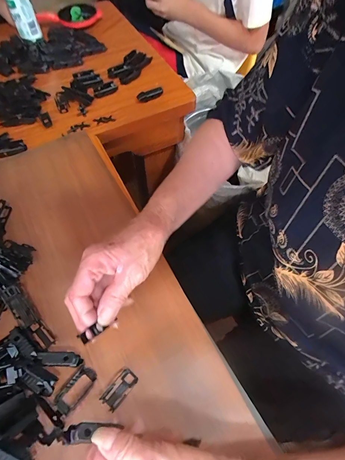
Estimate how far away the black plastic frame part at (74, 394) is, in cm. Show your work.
Edges: (93, 369), (57, 411)
Physical span ≈ 5.9 cm
Span in the image = √((93 - 57)² + (411 - 369)²) = 55 px
Focal length ≈ 280 px
Distance from the camera = focal length · physical span / span in the image = 280 · 5.9 / 55 = 30.0 cm
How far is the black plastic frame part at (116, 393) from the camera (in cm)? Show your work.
Edges: (132, 371), (106, 405)
Physical span ≈ 4.6 cm
Span in the image = √((132 - 106)² + (405 - 371)²) = 43 px
Distance from the camera = focal length · physical span / span in the image = 280 · 4.6 / 43 = 30.0 cm
